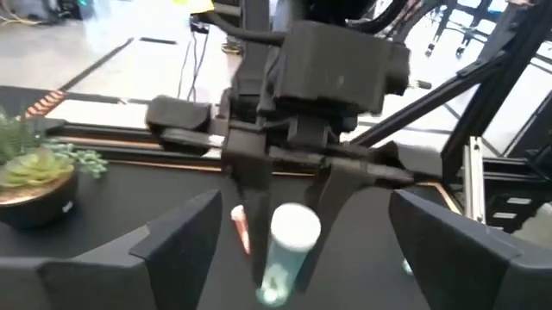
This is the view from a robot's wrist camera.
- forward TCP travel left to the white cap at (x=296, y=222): 0.036 m
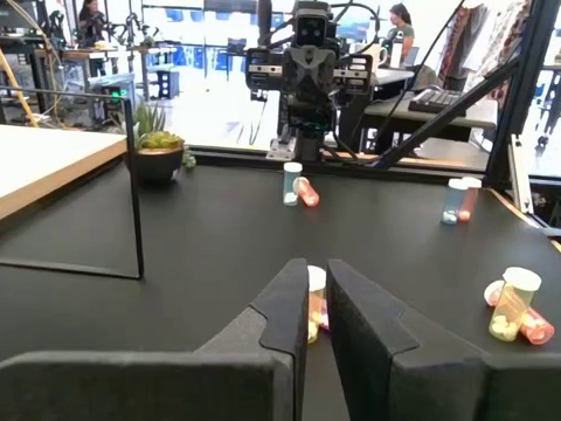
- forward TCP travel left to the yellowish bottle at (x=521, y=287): 0.173 m
